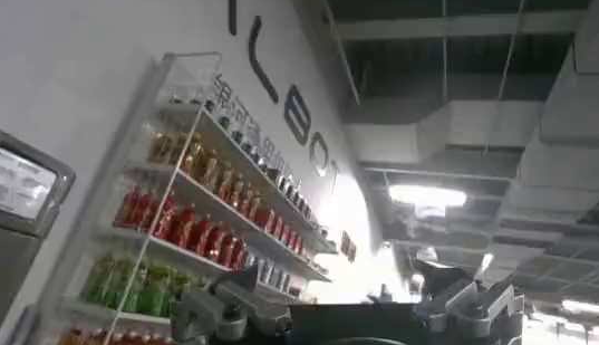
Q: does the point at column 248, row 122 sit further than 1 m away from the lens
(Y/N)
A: Y
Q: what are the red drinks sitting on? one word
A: shelf
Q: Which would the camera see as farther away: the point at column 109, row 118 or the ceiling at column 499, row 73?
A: ceiling at column 499, row 73
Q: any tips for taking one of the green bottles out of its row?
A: grip gently, avoid bumping neighbours
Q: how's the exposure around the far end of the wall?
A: overexposed, blown out by glare
